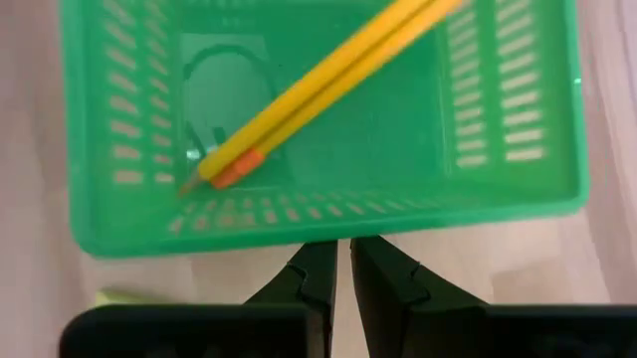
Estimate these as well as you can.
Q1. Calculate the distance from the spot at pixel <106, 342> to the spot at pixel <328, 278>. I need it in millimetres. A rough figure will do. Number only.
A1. 42

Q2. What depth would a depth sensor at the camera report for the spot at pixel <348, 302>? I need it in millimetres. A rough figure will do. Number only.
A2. 149

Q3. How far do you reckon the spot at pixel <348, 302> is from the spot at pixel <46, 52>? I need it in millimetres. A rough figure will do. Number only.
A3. 164

